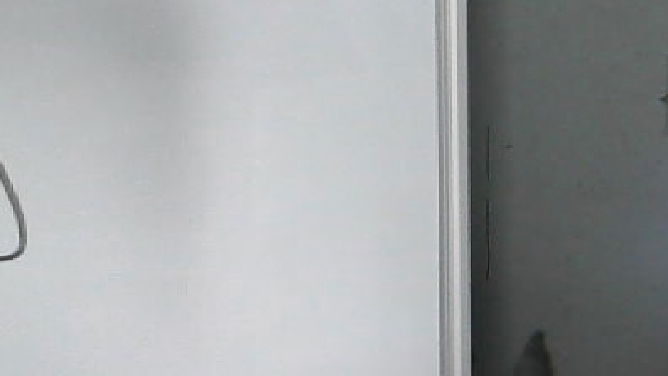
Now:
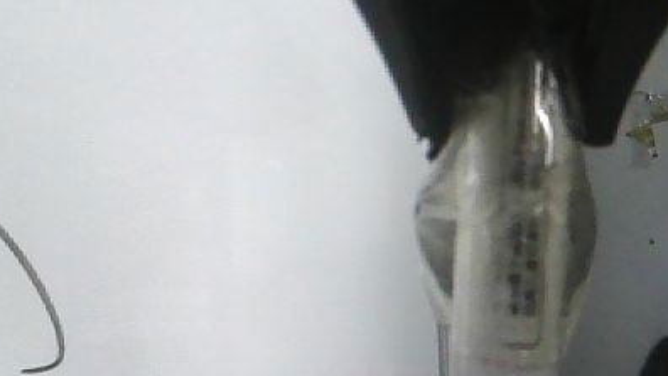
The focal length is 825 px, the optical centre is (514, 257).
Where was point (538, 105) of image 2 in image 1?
moved
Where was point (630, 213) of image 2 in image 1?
[660, 181]
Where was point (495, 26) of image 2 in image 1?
moved
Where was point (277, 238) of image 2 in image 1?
[264, 147]
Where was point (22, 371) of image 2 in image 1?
out of view
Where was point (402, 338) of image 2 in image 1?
[397, 266]
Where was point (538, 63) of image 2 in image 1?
moved
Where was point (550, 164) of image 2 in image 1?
moved
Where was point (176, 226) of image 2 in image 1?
[152, 123]
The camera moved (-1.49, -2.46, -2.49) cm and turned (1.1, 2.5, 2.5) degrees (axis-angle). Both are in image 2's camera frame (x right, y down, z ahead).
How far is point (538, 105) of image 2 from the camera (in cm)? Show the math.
Match in image 1: it moved, so can't triangulate
Depth by eye ≈ 10.8 cm
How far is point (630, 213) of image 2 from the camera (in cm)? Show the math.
Match in image 1: (660, 181)
Lens distortion: small
With the camera's turn undone = (660, 181) rotated by (-1.1, -2.5, -2.5) degrees = (620, 192)
Parallax in y = 192 - 213 = -21 px
Pixels from centre = 192 - 257 = -65 px
Depth = (focal length × move down - pixels from centre × move ahead) / parallax = (825 × (-2.46) - (-65) × (-2.49)) / (-21) = (-2029.5 - 161.85) / (-21) = -2191.35 / (-21) = 104.3 cm
